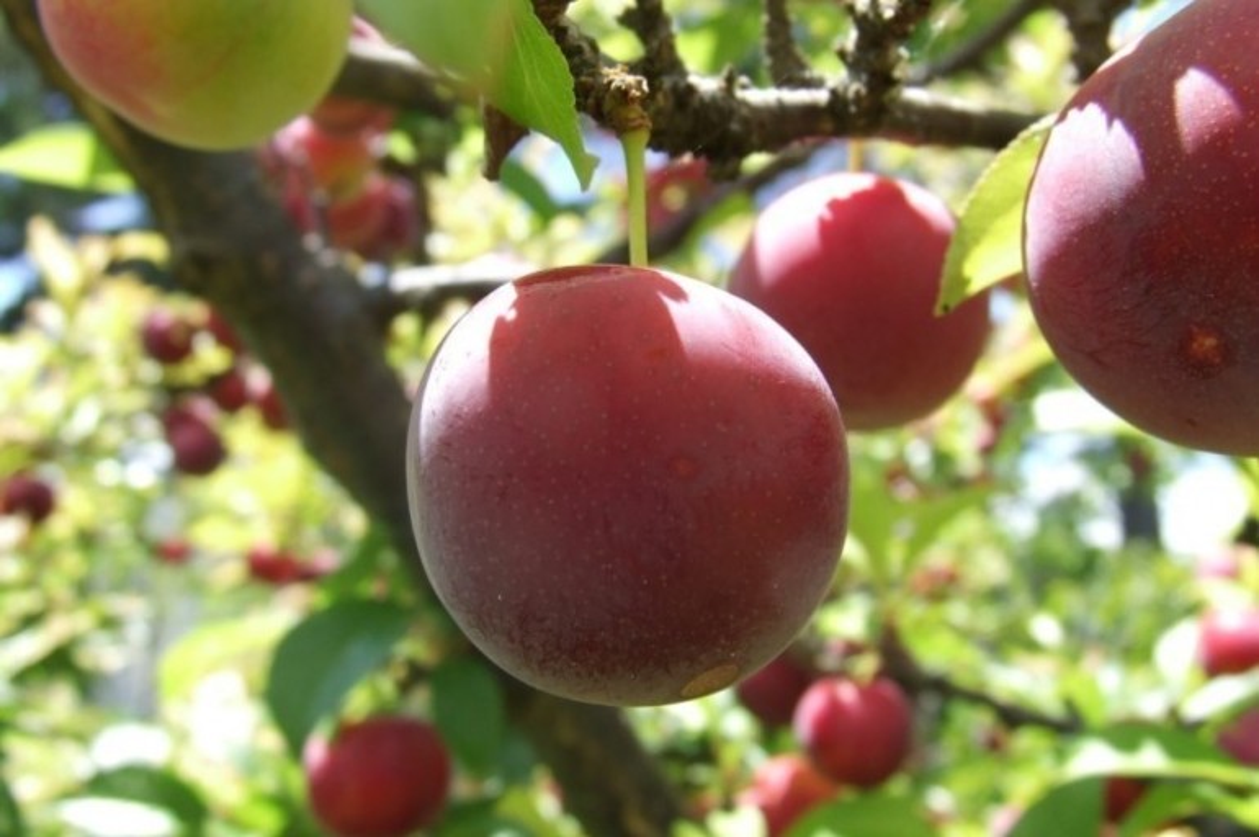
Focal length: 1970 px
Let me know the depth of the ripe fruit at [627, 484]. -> 7.1 inches
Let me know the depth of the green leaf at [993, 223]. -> 8.4 inches
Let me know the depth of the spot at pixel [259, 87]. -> 8.9 inches
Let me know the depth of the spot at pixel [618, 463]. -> 7.1 inches
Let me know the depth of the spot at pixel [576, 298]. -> 7.5 inches
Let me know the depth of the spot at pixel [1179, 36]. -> 7.3 inches
